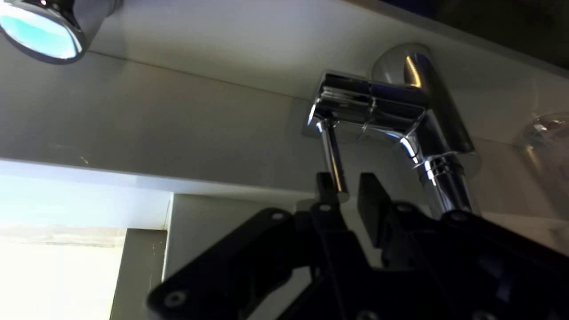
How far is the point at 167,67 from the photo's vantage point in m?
0.262

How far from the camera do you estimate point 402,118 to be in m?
0.225

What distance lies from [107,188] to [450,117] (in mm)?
241

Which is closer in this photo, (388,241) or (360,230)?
(388,241)

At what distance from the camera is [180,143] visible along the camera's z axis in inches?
9.15

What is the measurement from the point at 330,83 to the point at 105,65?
0.549 feet

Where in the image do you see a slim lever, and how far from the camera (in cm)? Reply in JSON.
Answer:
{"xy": [331, 148], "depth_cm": 19.9}

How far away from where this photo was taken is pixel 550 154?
1.200 ft

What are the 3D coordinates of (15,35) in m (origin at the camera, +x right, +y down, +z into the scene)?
(-0.139, -0.065, 0.167)

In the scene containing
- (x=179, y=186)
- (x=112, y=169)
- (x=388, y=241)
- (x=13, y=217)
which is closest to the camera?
(x=388, y=241)

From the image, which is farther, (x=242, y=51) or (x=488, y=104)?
(x=488, y=104)

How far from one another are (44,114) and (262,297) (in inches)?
7.42

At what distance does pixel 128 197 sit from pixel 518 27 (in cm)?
50.8

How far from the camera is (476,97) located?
0.326 m

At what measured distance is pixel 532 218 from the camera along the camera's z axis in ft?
1.120

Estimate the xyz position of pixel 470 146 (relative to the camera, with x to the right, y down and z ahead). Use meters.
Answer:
(0.125, -0.010, 0.223)

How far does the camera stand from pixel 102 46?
0.795ft

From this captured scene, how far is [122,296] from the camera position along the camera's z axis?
26.8 cm
